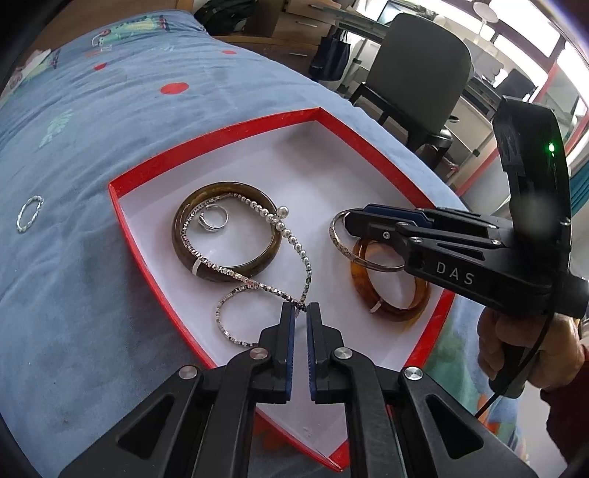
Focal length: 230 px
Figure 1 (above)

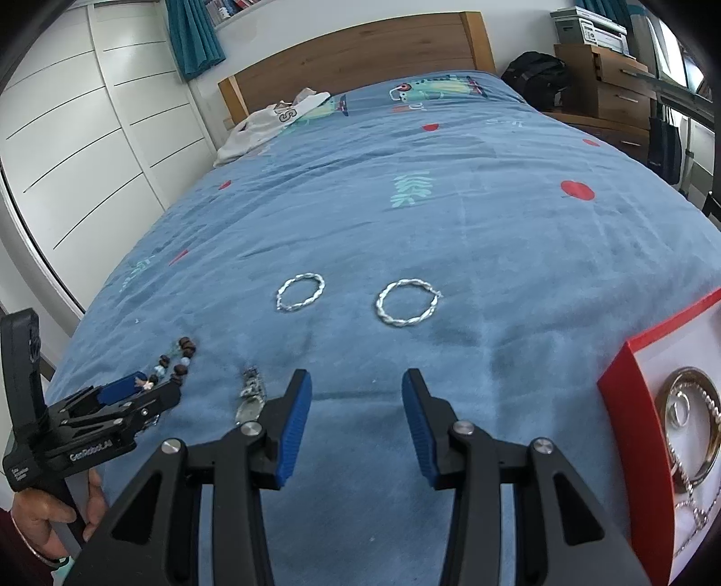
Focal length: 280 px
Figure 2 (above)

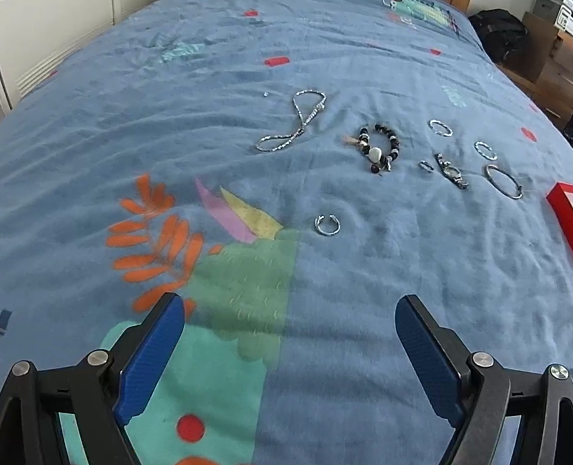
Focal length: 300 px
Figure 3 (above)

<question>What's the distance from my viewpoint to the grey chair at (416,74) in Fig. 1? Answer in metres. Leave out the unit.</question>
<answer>0.582</answer>
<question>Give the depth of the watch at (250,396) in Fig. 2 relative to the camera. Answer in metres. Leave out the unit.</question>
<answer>0.160</answer>
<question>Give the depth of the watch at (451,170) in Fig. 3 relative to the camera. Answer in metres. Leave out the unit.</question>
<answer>0.331</answer>
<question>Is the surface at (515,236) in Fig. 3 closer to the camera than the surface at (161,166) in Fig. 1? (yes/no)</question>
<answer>No</answer>
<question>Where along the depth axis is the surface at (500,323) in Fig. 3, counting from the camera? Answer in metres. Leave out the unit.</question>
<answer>0.216</answer>
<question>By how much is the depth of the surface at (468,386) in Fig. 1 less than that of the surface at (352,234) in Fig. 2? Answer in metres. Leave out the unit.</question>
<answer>0.117</answer>
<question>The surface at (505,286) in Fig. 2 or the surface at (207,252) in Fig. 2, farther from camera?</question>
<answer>surface at (207,252) in Fig. 2</answer>
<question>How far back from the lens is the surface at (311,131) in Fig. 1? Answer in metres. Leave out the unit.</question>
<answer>0.215</answer>
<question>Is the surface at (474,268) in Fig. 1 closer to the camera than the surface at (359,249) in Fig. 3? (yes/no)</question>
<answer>Yes</answer>
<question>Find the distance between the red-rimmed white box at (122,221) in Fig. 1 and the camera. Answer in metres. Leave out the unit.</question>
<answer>0.094</answer>
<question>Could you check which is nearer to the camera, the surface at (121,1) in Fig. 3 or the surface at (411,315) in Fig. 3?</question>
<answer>surface at (411,315) in Fig. 3</answer>
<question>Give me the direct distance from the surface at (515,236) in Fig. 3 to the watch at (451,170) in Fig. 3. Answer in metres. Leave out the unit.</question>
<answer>0.117</answer>
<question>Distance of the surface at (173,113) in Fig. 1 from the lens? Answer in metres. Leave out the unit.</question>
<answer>0.195</answer>
